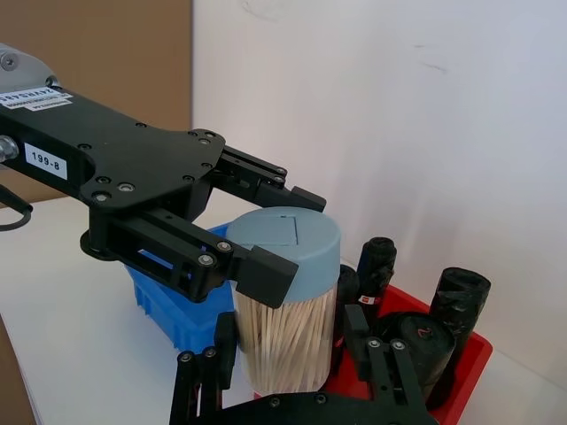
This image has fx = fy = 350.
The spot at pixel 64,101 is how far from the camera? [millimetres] about 162 millimetres
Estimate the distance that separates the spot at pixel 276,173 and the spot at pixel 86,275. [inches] about 18.5 inches
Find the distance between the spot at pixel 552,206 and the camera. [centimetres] about 40.9 centimetres
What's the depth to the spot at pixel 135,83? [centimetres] about 76.0 centimetres
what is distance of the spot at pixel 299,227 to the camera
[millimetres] about 142 millimetres
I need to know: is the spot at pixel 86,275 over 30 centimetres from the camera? yes
